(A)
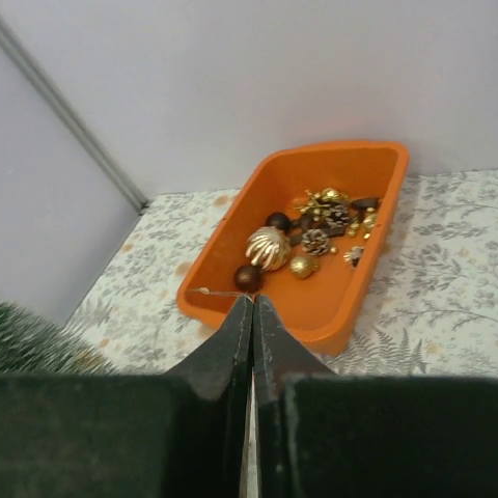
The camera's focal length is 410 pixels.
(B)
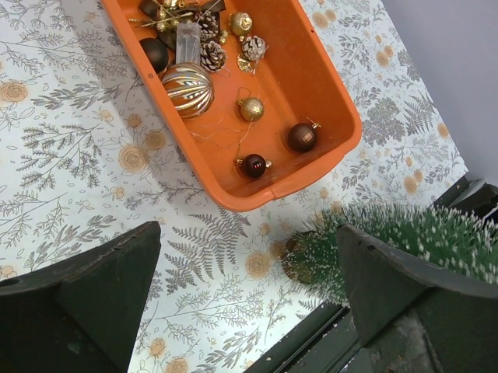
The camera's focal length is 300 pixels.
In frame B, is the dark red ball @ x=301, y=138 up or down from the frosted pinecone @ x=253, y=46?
down
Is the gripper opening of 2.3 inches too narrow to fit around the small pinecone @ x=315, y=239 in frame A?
no
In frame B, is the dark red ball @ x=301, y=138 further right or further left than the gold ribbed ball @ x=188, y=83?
right
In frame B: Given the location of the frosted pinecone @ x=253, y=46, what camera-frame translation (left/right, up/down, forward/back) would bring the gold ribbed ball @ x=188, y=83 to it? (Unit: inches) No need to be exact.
3 inches to the right / 4 inches up / 4 inches forward
